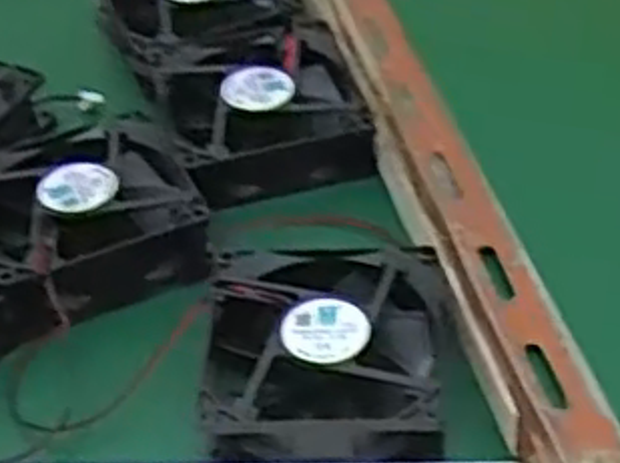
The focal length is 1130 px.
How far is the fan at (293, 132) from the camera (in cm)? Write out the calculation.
Edge pixels: (178, 148), (362, 97)
True span ≈ 7.9 cm
Span in the image = √((362 - 178)² + (148 - 97)²) = 191 px
Distance from the camera = focal length × true span / span in the image = 1130 × 7.9 / 191 = 46.7 cm
